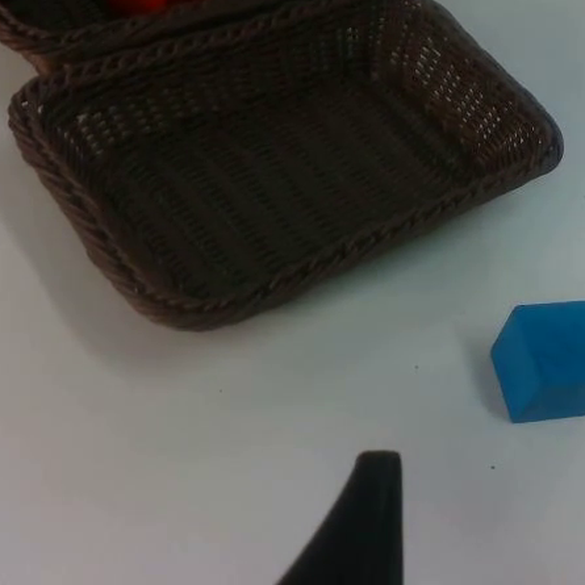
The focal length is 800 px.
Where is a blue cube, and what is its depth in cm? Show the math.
Location: (558, 364)
Opposite edges: (550, 304), (563, 417)
Size in pixels = sqrt((563 - 550)^2 + (417 - 304)^2) = 114 px
True size ≈ 6.5 cm
Distance from the camera = focal length * true size / size in pixels = 800 * 6.5 / 114 = 45.6 cm
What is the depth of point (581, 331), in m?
0.443
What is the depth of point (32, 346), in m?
0.429
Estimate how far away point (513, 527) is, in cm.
42.2
